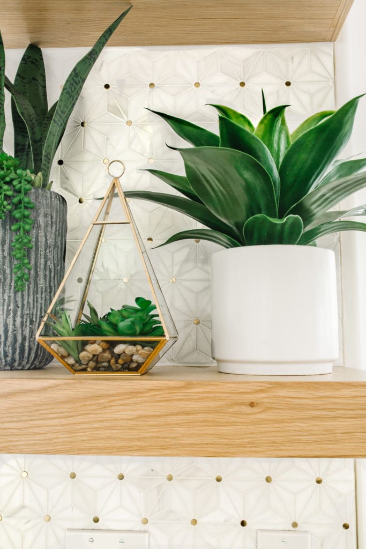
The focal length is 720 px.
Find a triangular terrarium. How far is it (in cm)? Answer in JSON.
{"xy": [109, 300], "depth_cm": 87.5}
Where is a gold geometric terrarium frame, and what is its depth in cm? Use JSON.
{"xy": [152, 287], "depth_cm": 88.1}
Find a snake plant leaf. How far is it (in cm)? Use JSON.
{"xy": [72, 96], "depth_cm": 98.9}
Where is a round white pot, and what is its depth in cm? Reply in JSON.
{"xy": [275, 311], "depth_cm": 84.6}
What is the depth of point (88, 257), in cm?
89.8
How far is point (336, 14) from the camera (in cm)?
105.1
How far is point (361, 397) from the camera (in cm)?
78.8
